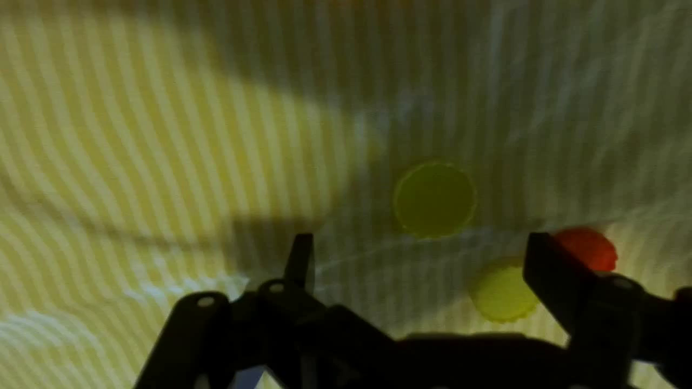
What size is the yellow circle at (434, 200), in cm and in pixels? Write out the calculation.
Actual size ≈ 3.0 cm
Endpoints: (393, 200), (476, 200)
Apparent size = 476 − 393 = 83 px
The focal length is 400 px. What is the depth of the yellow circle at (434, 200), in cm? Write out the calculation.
Distance = focal length × actual size / apparent size = 400 × 3.0 / 83 = 14.5 cm
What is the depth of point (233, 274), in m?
0.168
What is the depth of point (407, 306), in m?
0.181
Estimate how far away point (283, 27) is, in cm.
12.7
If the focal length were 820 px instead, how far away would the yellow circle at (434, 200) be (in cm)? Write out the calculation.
Distance = focal length × actual size / apparent size = 820 × 3.0 / 83 = 29.6 cm
